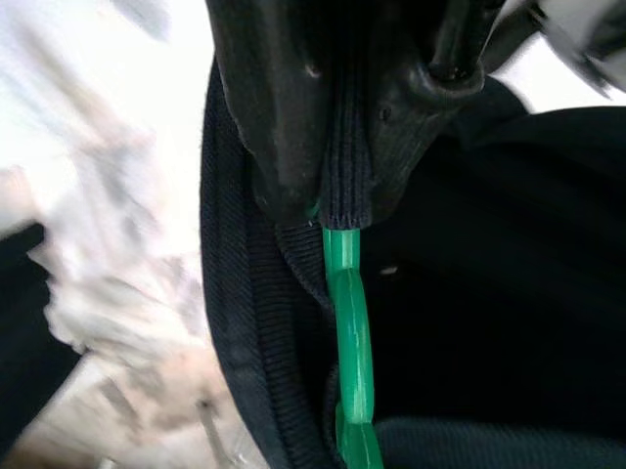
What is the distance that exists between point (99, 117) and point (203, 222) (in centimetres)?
81.9

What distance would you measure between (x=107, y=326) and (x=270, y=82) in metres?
1.158

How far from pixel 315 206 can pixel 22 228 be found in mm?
959

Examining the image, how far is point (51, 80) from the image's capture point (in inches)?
29.02

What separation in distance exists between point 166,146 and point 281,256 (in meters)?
0.786

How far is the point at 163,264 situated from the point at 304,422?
3.030 feet

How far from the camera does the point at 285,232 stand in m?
0.096

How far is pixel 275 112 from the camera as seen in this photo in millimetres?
58

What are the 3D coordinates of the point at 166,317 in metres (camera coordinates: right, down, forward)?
(-0.384, 0.195, 1.030)

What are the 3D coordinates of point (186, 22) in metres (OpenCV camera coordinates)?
(-0.223, -0.391, 0.684)

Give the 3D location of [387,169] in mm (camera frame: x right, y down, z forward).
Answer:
(13, -12, 65)

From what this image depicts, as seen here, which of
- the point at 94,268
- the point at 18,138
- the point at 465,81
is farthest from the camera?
the point at 94,268

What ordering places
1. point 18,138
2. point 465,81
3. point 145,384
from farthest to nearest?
point 145,384
point 18,138
point 465,81

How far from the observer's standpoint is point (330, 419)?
9.4 centimetres

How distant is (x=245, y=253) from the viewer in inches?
3.76

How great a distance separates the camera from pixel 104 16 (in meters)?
0.680

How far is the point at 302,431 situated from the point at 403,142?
7.0 centimetres

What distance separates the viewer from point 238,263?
0.311 ft

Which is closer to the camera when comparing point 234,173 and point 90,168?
point 234,173

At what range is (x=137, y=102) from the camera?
757mm

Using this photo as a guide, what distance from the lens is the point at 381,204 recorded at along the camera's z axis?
7.3cm

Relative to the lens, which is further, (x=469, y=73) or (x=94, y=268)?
(x=94, y=268)

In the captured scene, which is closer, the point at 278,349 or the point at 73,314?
the point at 278,349
